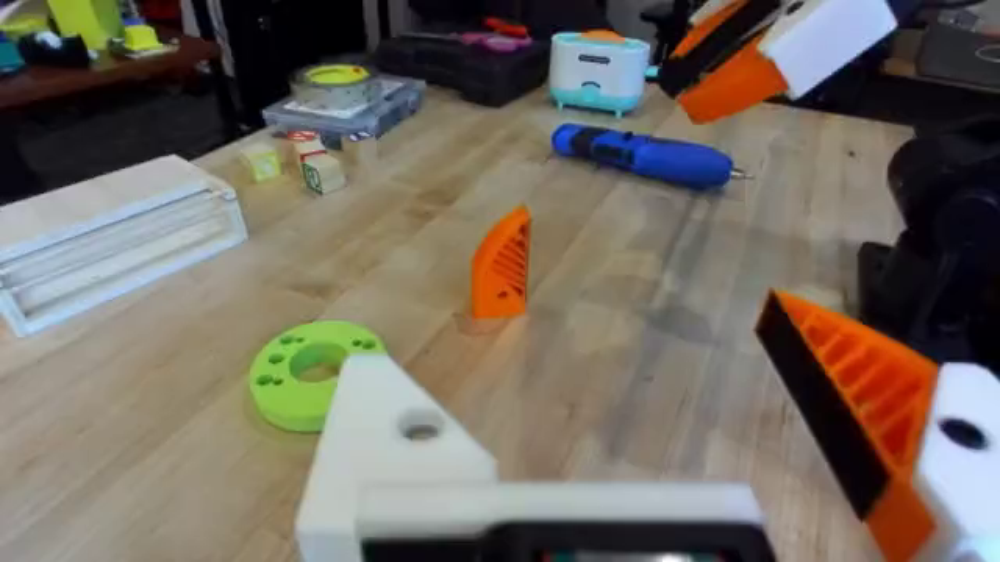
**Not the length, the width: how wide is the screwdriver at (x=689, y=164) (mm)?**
approx. 40 millimeters

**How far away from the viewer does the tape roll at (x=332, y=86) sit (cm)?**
approx. 69.1 centimeters

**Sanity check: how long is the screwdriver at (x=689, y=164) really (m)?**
approx. 0.235 meters

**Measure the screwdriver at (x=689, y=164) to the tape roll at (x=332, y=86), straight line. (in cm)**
approx. 43.0 centimeters

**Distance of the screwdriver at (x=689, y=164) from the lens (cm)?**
approx. 60.8 centimeters

